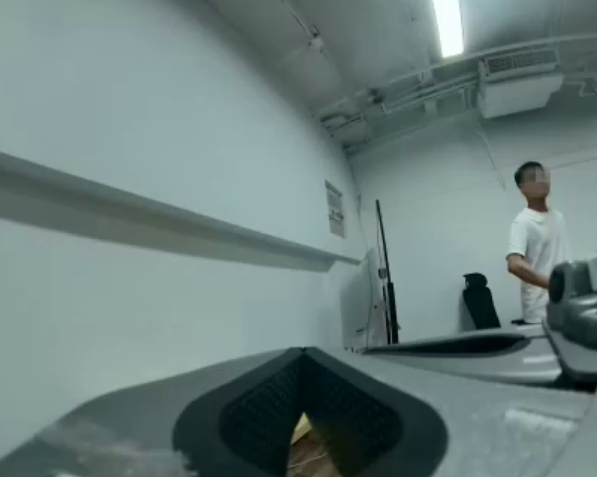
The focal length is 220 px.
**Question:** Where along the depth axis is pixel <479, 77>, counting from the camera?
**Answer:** Its depth is about 161.0 cm.

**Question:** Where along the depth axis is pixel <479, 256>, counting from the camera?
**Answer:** Its depth is about 187.8 cm.

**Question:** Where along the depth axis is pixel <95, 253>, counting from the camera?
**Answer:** Its depth is about 66.3 cm.

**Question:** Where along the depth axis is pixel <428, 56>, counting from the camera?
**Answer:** Its depth is about 157.9 cm.

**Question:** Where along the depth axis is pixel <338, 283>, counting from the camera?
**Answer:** Its depth is about 208.2 cm.

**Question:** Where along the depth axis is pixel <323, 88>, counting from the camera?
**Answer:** Its depth is about 202.9 cm.

